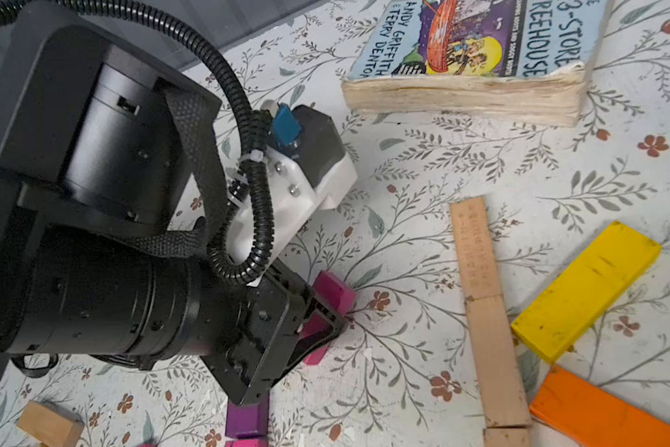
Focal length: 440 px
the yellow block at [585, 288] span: 9.3 cm
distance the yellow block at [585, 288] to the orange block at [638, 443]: 8.2 cm
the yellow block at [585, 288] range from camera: 26.3 cm
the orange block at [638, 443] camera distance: 22.1 cm
